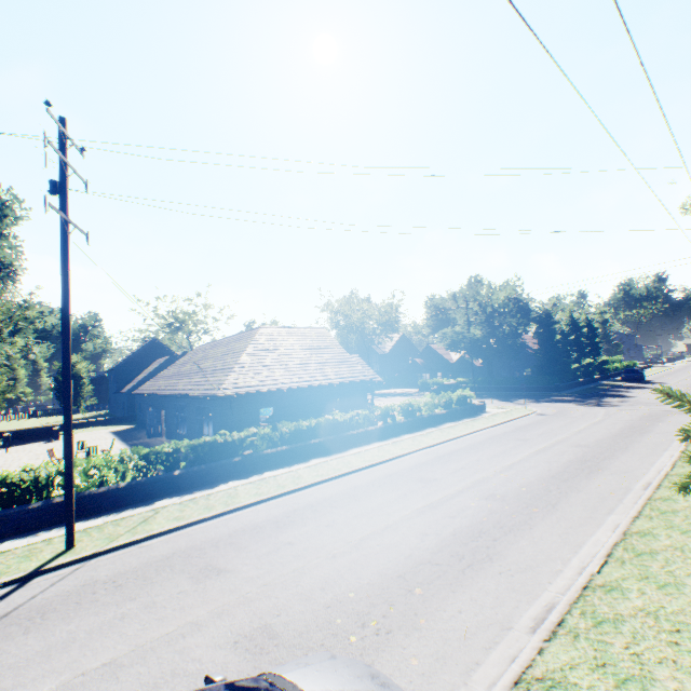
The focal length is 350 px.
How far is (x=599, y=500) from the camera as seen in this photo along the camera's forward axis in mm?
10008

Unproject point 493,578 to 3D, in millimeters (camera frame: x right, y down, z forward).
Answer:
(2932, 4596, 6824)

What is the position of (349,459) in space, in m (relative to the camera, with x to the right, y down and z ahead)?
(0.18, 5.32, 16.14)

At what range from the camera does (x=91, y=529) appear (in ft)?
33.8

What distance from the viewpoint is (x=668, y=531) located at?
784 cm

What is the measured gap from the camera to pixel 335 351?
25.9m

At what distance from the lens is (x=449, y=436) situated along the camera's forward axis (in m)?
19.4

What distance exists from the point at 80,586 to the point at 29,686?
2744 mm

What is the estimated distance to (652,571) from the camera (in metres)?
6.50

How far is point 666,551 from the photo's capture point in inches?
280

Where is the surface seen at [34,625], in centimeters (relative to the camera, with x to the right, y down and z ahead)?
(-578, 520, 641)

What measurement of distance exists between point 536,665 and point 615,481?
921 centimetres

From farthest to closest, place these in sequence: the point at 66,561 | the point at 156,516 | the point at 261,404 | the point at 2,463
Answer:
the point at 2,463 → the point at 261,404 → the point at 156,516 → the point at 66,561

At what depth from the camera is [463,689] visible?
4.57m

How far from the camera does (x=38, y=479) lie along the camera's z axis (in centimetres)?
1132

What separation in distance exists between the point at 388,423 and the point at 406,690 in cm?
1647

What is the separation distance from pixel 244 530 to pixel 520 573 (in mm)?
6983

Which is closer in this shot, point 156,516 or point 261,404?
point 156,516

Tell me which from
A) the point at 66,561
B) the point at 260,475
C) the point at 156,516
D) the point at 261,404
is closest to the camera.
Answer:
the point at 66,561

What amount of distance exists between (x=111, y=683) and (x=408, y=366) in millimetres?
62024

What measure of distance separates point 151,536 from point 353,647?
707cm

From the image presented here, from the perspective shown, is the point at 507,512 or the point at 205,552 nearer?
the point at 205,552

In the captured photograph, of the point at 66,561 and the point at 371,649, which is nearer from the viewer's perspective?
the point at 371,649
